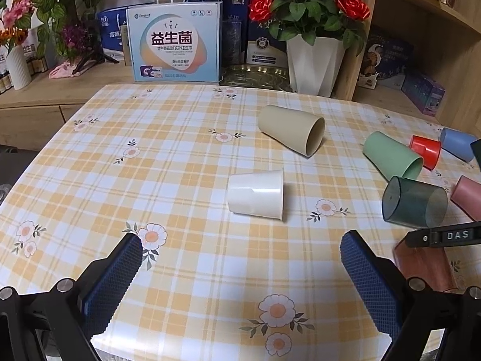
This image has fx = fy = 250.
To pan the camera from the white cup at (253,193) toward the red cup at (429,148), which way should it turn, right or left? right
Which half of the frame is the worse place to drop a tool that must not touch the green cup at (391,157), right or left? right
